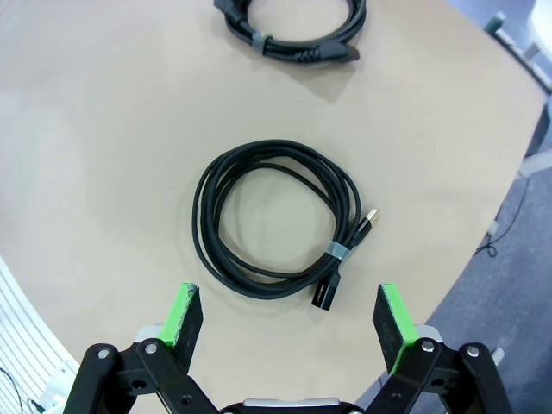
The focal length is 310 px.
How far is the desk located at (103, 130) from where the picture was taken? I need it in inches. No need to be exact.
11 in.
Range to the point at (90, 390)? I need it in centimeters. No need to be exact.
7 cm.
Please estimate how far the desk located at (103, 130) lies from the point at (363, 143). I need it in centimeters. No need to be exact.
26 cm.
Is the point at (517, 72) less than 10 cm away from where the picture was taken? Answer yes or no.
No.
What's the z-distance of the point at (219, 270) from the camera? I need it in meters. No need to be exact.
0.25 m.
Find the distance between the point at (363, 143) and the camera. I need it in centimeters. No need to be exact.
27 cm.
